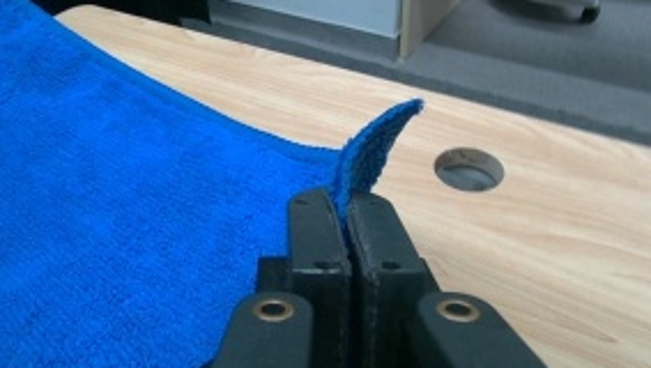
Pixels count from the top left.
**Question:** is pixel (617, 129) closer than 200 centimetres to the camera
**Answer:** Yes.

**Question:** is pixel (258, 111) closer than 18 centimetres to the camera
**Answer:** No.

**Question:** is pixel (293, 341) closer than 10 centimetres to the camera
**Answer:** Yes.

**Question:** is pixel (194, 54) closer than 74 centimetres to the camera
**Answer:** Yes.

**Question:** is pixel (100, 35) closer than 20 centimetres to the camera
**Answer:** No.

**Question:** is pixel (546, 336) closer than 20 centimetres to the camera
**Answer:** No.

